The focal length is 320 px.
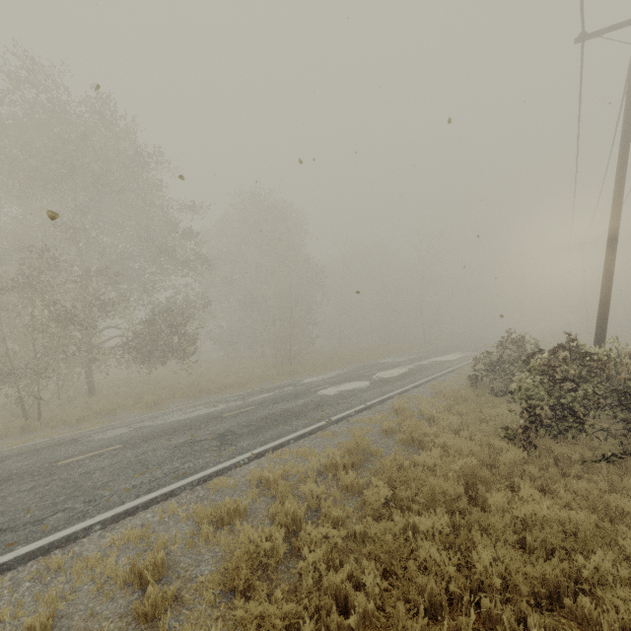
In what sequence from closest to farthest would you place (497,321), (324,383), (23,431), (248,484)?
(248,484) < (23,431) < (324,383) < (497,321)

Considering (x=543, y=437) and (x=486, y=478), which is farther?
(x=543, y=437)

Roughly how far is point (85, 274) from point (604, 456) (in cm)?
2050

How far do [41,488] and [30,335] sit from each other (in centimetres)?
875

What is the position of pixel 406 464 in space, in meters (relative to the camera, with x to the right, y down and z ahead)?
(2.10, 3.43, 7.25)

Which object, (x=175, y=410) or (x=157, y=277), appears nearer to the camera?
(x=175, y=410)

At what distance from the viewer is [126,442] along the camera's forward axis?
9742 mm

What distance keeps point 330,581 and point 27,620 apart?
3.69m

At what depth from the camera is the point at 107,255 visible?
19344 millimetres

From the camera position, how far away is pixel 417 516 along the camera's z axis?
17.9ft

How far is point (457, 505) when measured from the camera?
5797mm

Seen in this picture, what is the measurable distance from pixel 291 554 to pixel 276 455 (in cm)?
357

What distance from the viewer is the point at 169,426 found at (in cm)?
1116

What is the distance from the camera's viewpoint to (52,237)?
1384 centimetres

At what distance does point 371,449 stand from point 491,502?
10.5ft

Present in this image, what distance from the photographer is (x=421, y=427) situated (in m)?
8.88

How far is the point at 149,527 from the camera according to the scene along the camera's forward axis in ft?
18.8

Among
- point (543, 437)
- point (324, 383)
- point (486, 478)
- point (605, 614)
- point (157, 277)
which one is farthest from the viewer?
point (157, 277)

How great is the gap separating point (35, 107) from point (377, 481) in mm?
21368

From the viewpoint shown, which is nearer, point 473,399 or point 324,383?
point 473,399

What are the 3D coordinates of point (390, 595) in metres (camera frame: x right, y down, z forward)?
(1.03, 3.81, 4.30)
